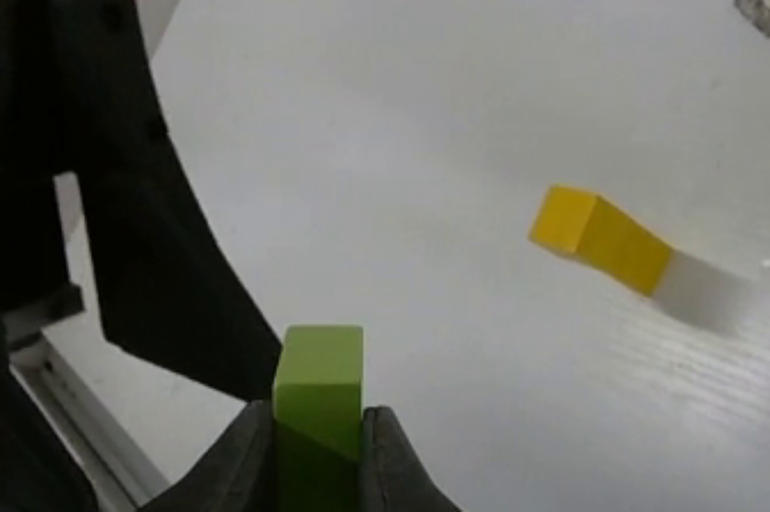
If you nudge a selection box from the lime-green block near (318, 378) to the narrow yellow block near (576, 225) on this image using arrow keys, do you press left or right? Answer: right
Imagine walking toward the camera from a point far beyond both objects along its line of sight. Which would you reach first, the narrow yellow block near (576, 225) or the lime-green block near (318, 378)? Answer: the narrow yellow block
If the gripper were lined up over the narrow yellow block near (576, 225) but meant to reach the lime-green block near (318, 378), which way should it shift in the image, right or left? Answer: left
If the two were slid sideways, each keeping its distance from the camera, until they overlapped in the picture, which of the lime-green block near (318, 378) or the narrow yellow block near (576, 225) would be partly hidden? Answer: the narrow yellow block
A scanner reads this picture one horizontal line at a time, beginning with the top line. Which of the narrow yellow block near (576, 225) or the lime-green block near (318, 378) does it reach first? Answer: the narrow yellow block
